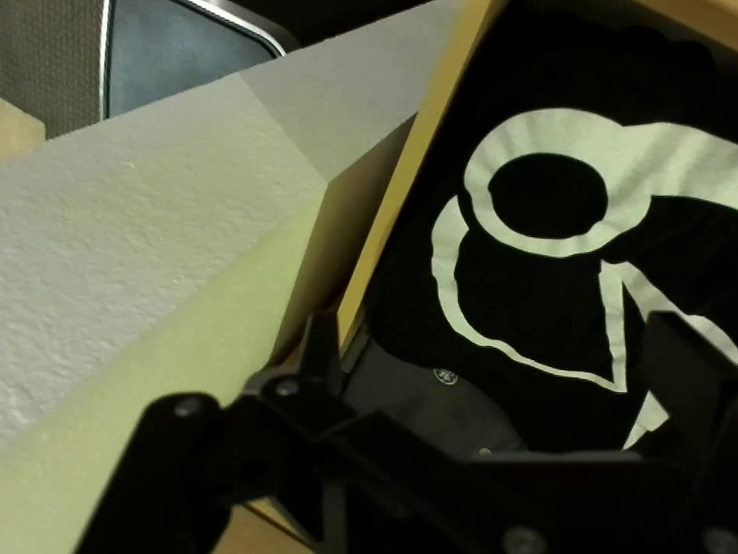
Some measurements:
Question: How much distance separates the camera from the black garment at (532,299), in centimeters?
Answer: 31.0

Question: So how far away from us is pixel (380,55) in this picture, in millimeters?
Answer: 577

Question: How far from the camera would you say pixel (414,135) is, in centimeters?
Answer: 30.2

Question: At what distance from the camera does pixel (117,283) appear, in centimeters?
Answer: 26.0

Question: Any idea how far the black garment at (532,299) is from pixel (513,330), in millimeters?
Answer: 26

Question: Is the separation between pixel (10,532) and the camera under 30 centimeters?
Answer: Yes

